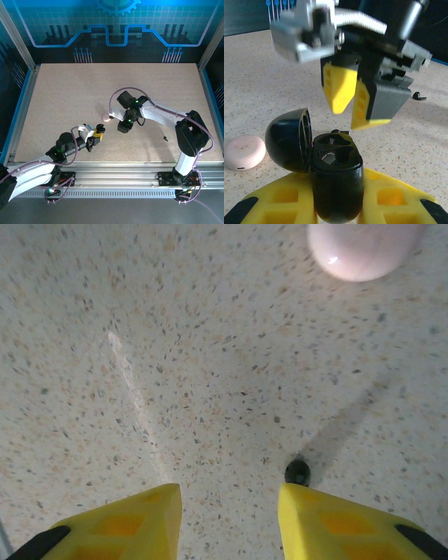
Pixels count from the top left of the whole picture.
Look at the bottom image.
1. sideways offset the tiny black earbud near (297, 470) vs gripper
3.7 cm to the right, roughly.
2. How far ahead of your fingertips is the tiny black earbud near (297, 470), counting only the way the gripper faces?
Estimated 4.5 cm.
